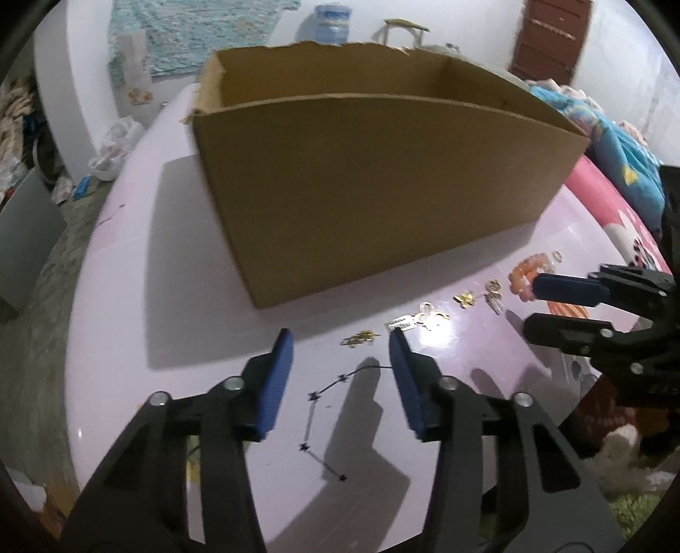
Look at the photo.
what is distance of the cardboard box seen at column 383, row 179 to the camera
Give it in cm. Format: JSON -> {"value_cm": 9.9}
Find the distance between point column 441, row 235 and the camera. Give it in cm. Format: JSON -> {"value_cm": 15.9}
Estimate how far from the lens the table seen at column 128, row 298 is. Give it in cm. Format: JSON -> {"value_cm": 13.6}
In this photo, does point column 430, row 64 lie less than 58 centimeters from the point the shot was taken from? Format: JSON -> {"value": true}
Which lies at the greater depth: point column 523, row 85 or point column 231, row 228? Format: JSON -> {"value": "point column 523, row 85"}
Taking depth into account, what's the distance between the cardboard box seen at column 383, row 179 and the table seen at column 128, row 298 in cm? Format: JSON -> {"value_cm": 17.7}
